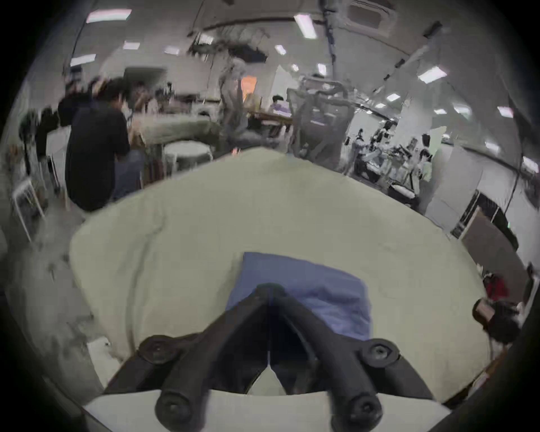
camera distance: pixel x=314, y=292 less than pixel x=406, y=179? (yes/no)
yes
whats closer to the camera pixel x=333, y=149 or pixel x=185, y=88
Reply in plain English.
Pixel x=333, y=149 is closer.
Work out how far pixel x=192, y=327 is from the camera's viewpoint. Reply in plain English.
Roughly 0.167 m from the viewpoint.
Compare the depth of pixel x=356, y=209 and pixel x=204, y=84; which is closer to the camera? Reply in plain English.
pixel x=356, y=209
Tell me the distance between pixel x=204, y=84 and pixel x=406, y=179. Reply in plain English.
roughly 7.989 m
